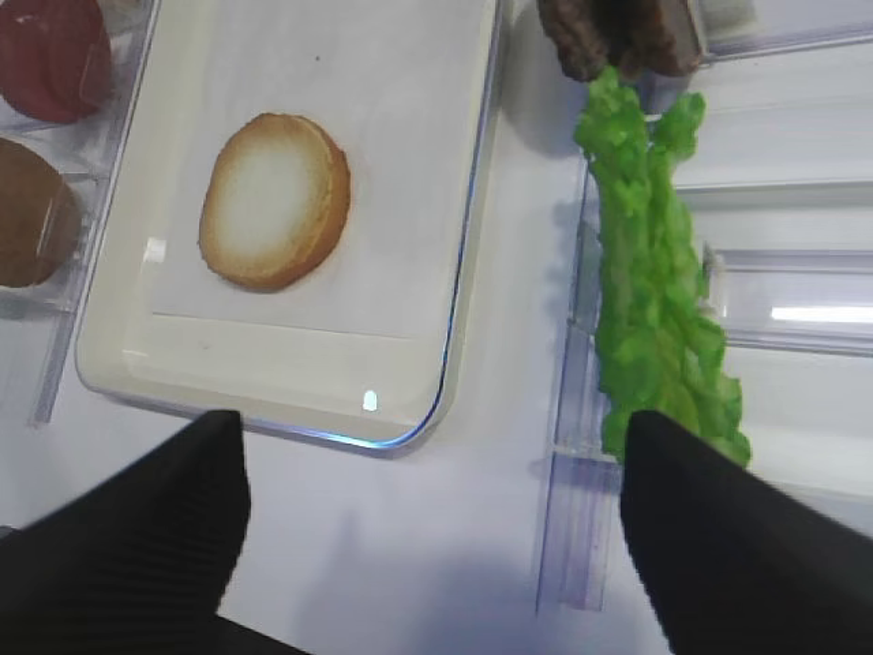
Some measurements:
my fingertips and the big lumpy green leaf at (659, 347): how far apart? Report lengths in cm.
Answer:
Approximately 6.3 cm.
